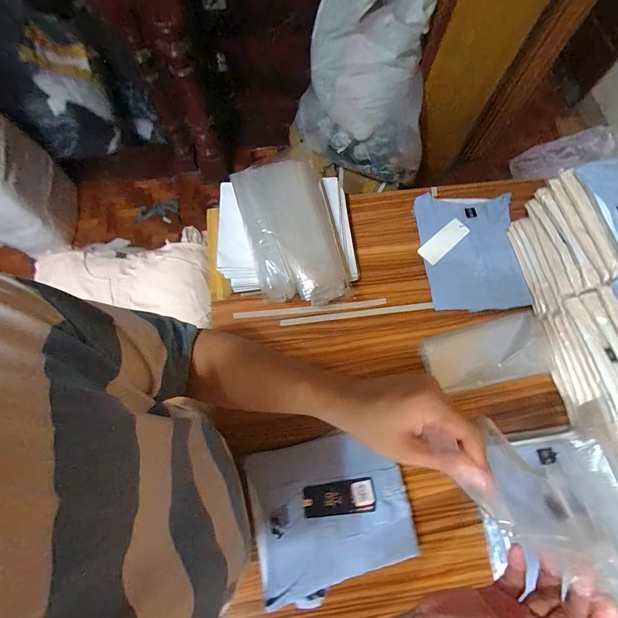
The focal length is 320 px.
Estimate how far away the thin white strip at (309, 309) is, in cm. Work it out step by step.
Endpoints: (232, 317), (386, 301)
True size ≈ 32.2 cm
Size in the image = √((386 − 232)² + (317 − 301)²) = 155 px
Distance from the camera = focal length × true size / size in the image = 320 × 32.2 / 155 = 66.5 cm
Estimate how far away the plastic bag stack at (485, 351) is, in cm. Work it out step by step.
Endpoints: (424, 364), (544, 337)
True size ≈ 24.3 cm
Size in the image = √((544 − 424)² + (364 − 337)²) = 123 px
Distance from the camera = focal length × true size / size in the image = 320 × 24.3 / 123 = 63.2 cm
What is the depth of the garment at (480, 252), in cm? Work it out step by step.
Endpoints: (472, 199), (472, 312)
True size ≈ 24.6 cm
Size in the image = 312 − 199 = 113 px
Distance from the camera = focal length × true size / size in the image = 320 × 24.6 / 113 = 69.7 cm
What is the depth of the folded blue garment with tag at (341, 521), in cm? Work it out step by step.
Endpoints: (255, 538), (408, 499)
True size ≈ 26.5 cm
Size in the image = √((408 − 255)² + (538 − 499)²) = 158 px
Distance from the camera = focal length × true size / size in the image = 320 × 26.5 / 158 = 53.7 cm
